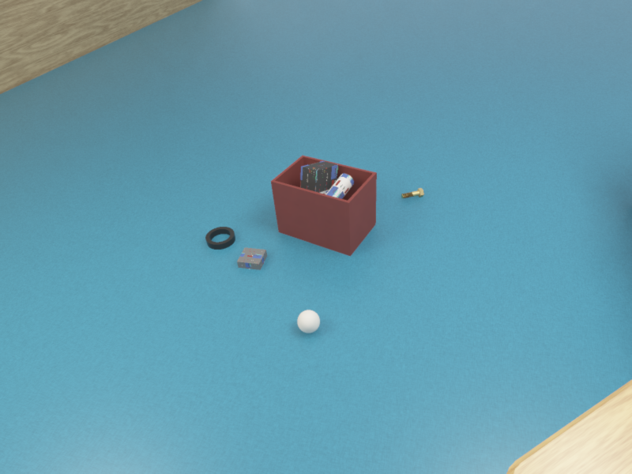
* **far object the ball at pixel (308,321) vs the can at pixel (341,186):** The can.
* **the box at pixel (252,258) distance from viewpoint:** 1.49 m.
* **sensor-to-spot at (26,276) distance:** 1.55 m.
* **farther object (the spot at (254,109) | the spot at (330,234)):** The spot at (254,109).
